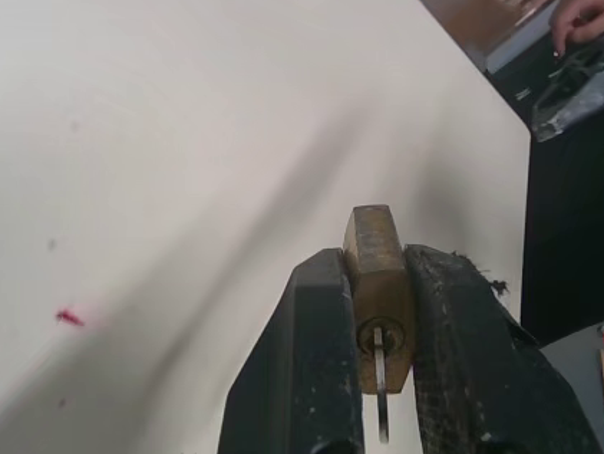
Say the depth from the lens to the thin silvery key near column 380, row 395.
It's 0.087 m away.
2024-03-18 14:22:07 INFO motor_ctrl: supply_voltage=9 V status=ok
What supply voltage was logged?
The logged supply voltage was 9 V.
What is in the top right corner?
Part of a person's hand is in the top right corner.
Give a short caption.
Gripper holding a brass-coloured block over white
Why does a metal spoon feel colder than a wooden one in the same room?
Metal conducts heat away from your hand faster than wood does.
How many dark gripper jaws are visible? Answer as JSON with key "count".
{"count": 2}
